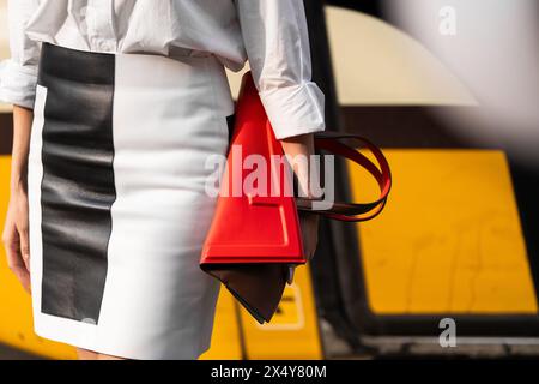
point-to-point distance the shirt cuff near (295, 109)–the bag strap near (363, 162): 0.9 ft
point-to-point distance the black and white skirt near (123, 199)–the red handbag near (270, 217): 0.9 ft
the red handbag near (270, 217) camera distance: 8.2 ft
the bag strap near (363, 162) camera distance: 8.8 ft
